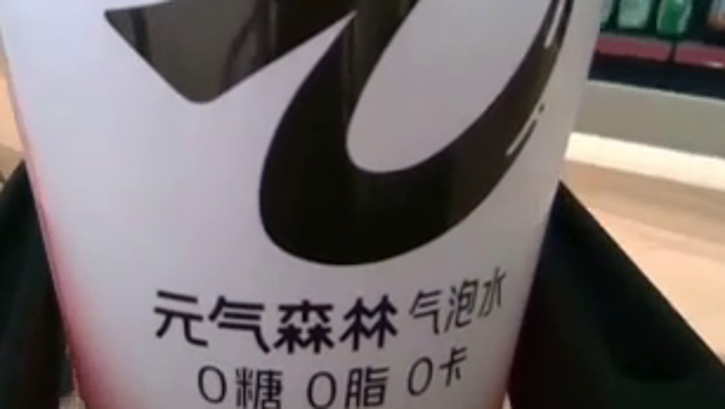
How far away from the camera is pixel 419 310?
3.17 inches

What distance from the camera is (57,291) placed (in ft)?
0.285

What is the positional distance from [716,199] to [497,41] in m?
0.532

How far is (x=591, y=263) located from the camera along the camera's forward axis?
100 millimetres

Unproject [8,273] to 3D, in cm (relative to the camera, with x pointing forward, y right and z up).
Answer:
(8.7, -4.2, -0.8)

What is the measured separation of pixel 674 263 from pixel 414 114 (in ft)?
1.839

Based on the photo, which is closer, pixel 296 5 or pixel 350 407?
pixel 296 5

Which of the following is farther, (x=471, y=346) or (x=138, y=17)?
(x=471, y=346)

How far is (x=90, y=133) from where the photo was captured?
6.8 cm

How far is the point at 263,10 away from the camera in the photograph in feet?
0.200

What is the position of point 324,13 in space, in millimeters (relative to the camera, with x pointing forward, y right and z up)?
(62, -3, 15)

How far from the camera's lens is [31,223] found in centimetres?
9.4

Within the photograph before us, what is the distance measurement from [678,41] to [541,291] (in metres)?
1.928

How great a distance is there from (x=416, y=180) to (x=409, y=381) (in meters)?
0.024

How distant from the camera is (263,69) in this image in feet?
0.209

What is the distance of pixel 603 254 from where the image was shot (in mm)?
101

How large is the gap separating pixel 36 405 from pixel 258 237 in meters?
0.034

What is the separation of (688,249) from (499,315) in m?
0.531

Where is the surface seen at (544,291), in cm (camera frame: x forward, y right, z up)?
(9.7, 2.1, -1.0)

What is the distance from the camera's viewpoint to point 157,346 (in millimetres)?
79
